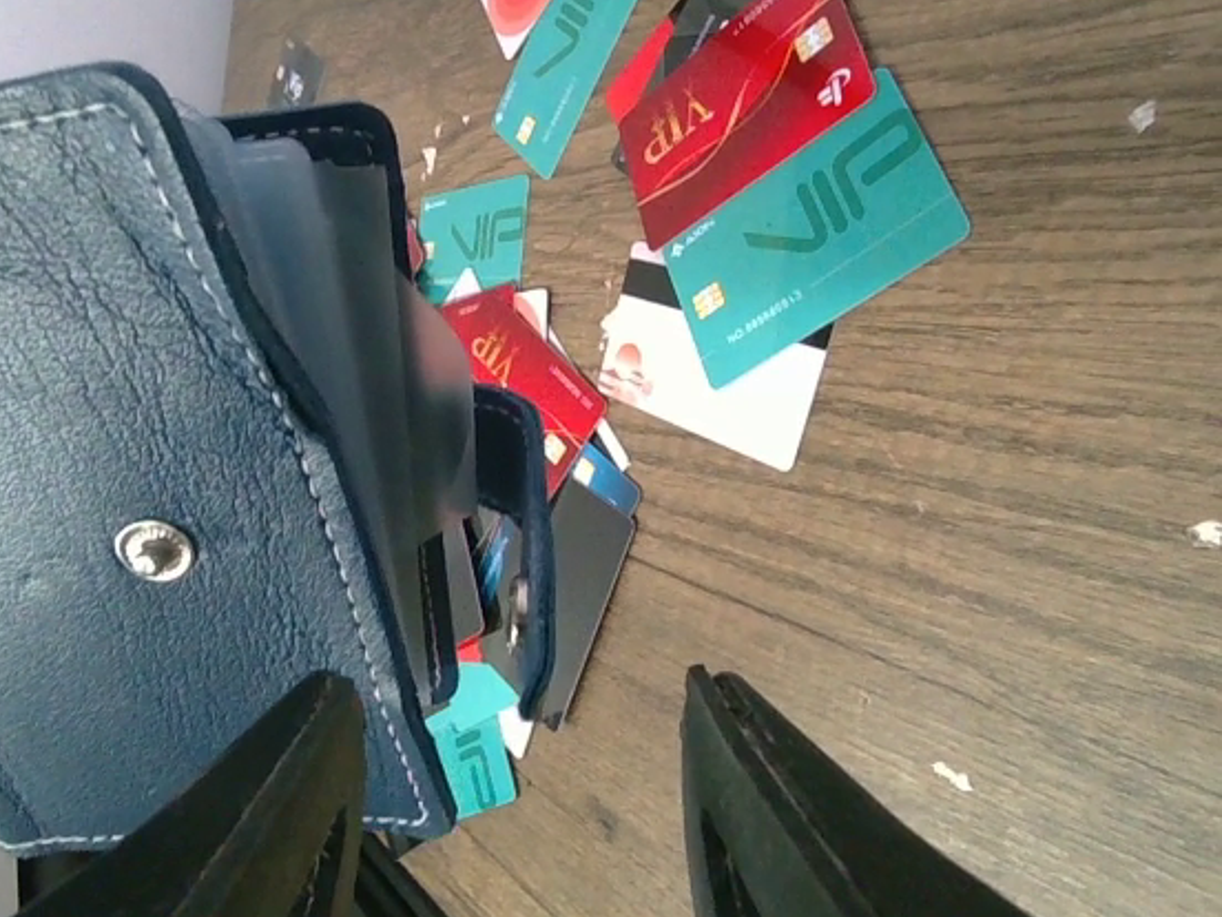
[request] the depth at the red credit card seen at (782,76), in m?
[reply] 0.250
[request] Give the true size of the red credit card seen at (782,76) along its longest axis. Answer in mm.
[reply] 84
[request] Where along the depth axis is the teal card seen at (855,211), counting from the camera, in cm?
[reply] 22.9
